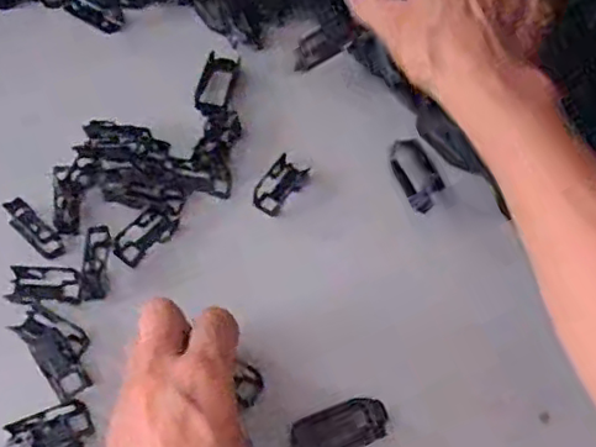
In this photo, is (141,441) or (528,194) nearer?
(141,441)

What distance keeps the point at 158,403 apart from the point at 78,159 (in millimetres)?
191

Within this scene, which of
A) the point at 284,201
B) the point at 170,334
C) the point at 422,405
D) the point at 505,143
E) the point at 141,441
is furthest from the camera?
the point at 284,201

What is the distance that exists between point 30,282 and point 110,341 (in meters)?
0.059

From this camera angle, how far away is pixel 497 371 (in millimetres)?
397

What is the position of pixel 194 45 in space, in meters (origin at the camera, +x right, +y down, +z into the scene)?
(-0.072, -0.123, 0.493)

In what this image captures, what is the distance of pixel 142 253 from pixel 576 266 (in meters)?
0.231

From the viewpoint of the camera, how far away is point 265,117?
468 mm

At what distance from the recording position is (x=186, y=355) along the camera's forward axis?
0.304 meters

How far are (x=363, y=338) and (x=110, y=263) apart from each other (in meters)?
0.151

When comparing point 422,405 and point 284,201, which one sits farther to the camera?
point 284,201

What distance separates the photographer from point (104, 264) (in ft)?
1.327

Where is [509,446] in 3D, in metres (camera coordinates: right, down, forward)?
(0.111, 0.117, 0.383)

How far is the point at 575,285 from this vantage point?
1.070 feet

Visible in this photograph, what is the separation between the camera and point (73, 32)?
1.634 feet

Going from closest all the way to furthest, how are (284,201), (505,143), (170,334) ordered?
(170,334), (505,143), (284,201)

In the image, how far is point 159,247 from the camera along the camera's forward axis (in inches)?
16.34

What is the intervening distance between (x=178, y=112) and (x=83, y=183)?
0.079 meters

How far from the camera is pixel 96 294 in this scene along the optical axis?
398 millimetres

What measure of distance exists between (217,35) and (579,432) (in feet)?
1.096

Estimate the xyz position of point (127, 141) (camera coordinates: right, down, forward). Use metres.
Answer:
(-0.105, -0.051, 0.440)

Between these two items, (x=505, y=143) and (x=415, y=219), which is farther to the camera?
(x=415, y=219)

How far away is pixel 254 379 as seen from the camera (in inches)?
14.74
